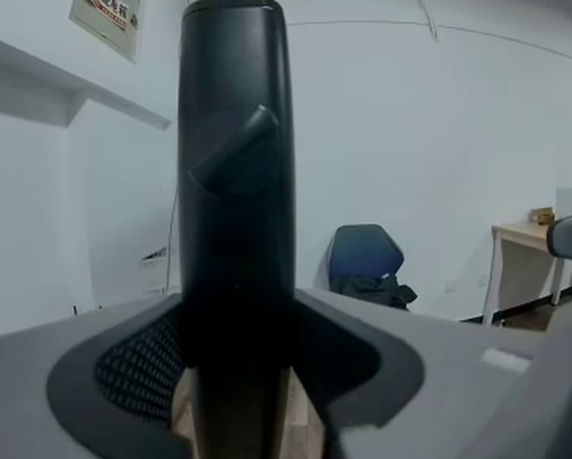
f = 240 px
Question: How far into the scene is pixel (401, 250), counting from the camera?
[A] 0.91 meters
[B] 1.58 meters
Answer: [B]

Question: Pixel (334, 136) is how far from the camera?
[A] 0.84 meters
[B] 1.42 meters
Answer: [B]

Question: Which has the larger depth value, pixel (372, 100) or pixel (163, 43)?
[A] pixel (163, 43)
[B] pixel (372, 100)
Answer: [B]

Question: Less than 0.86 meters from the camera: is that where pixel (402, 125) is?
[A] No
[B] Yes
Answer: [A]

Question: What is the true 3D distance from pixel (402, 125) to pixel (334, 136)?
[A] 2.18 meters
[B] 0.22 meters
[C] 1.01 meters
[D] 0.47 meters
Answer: [D]

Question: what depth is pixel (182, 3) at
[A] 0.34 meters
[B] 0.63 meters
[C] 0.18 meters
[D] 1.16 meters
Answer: [D]

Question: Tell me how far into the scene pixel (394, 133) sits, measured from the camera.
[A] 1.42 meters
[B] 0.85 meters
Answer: [A]

